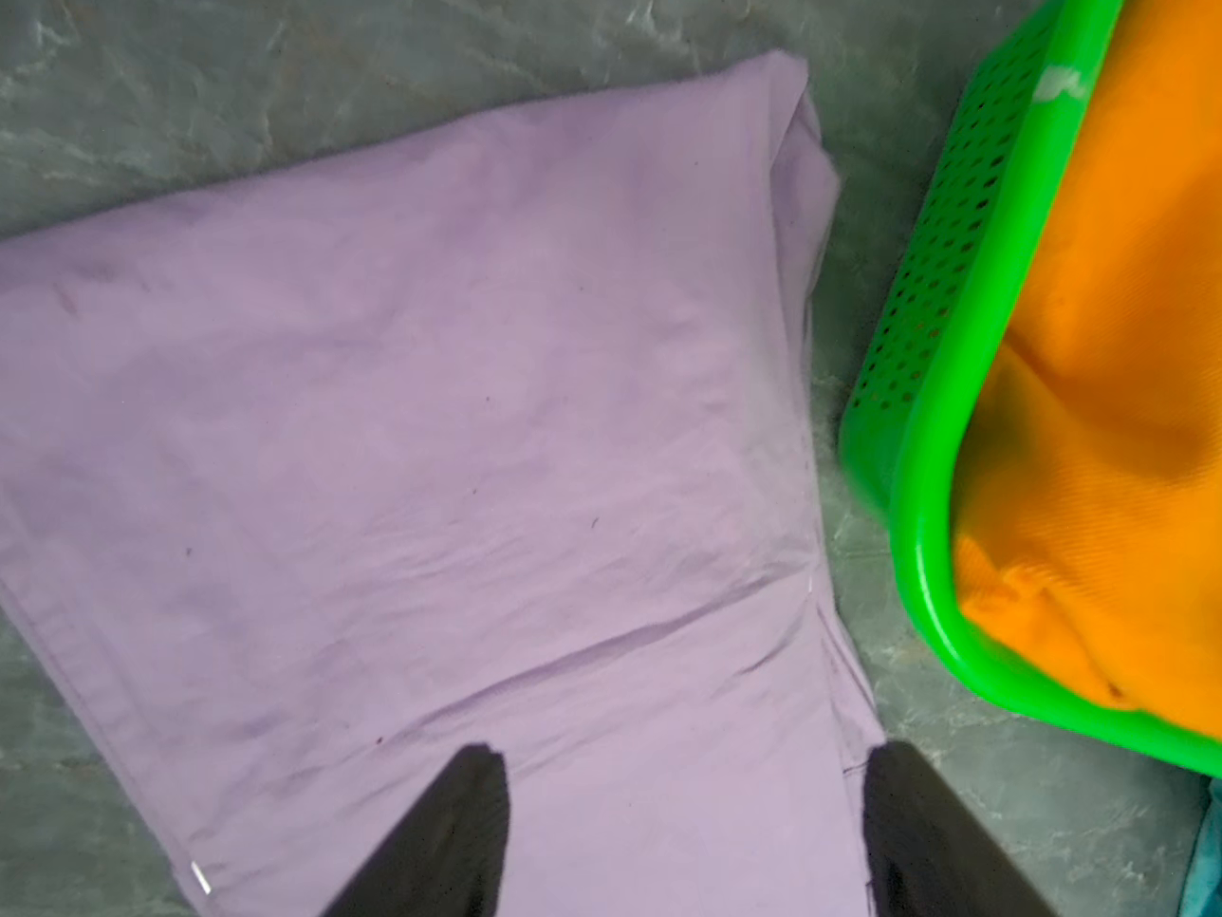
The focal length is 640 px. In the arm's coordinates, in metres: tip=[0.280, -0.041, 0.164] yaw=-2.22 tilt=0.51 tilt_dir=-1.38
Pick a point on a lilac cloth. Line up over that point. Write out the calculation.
Lilac cloth: at (355, 440)
Spot straight below the gripper: (532, 526)
Offset right in the image ≈ -0.056 m
Offset up in the image ≈ 0.031 m
Image right, in the arm's axes = (cos(yaw), sin(yaw)) = (cos(-2.22), sin(-2.22)) = (-0.605, -0.797)
Image up, in the arm's axes = (-sin(yaw), cos(yaw)) = (0.797, -0.605)
Move = offset right × image right + offset up × image up = -0.056 × (-0.605, -0.797) + 0.031 × (0.797, -0.605) = (0.059, 0.026) m
Target = tip + move = (0.280, -0.041) + (0.059, 0.026) = (0.339, -0.015) m
Distance to move = √(0.059² + 0.026²) = 0.064 m
Lined up before moving (within 0.02 m)? 0.064 ≥ 0.02, so no
